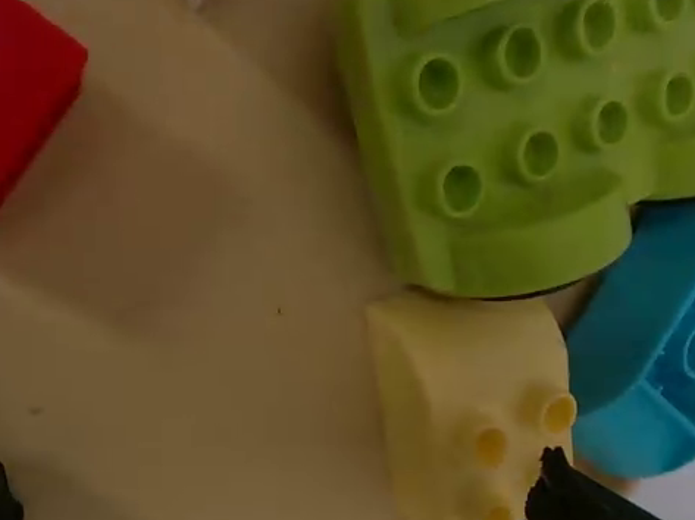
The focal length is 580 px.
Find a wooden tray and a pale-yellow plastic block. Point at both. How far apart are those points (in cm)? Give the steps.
Wooden tray: pixel (181, 344), depth ≈ 10.3 cm
Pale-yellow plastic block: pixel (428, 394), depth ≈ 10.1 cm
Gap across the image ≈ 4.5 cm
Depth gap = 10.3 - 10.1 = 0.2 cm
Total distance = sqrt(gap across the image^2 + depth gap^2) = sqrt(4.5^2 + 0.2^2) = 4.5 cm
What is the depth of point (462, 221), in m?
0.09
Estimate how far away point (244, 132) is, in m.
0.10
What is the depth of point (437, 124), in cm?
8.9
